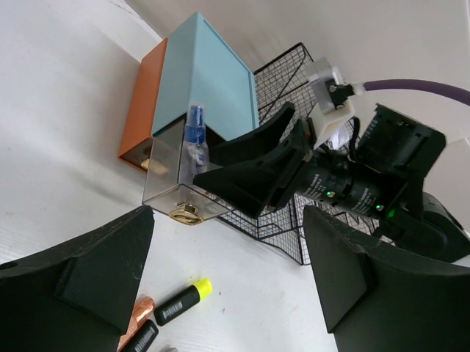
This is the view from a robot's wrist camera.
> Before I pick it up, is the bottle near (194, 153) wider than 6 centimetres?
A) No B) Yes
A
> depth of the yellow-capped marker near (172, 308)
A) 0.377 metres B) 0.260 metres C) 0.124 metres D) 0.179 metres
A
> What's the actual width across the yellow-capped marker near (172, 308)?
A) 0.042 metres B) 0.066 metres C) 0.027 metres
C
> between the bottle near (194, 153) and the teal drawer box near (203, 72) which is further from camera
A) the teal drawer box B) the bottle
A
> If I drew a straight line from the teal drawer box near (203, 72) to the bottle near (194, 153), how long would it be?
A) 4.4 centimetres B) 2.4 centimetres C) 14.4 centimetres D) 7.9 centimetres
C
